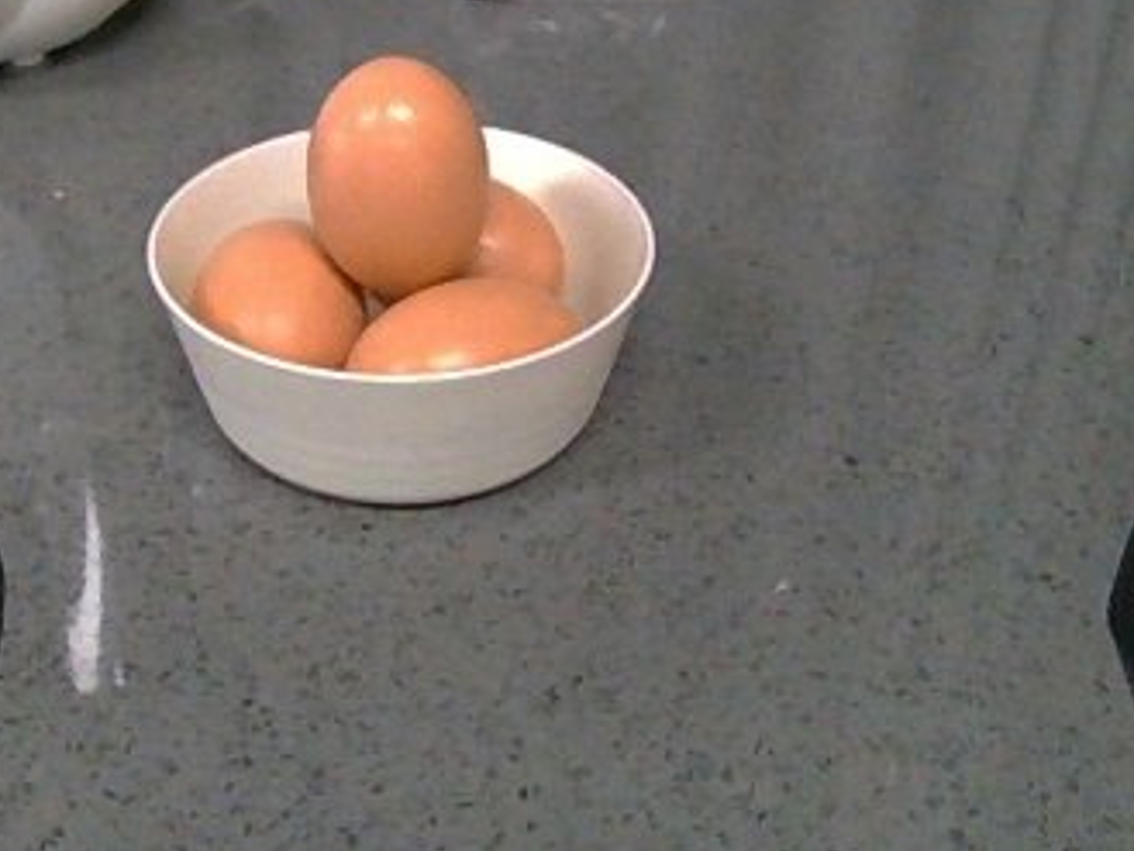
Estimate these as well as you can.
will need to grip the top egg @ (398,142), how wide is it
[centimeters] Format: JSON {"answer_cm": 4.0}
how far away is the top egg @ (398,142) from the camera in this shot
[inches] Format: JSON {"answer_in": 11.9}
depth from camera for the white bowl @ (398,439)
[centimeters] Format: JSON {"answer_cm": 28.8}
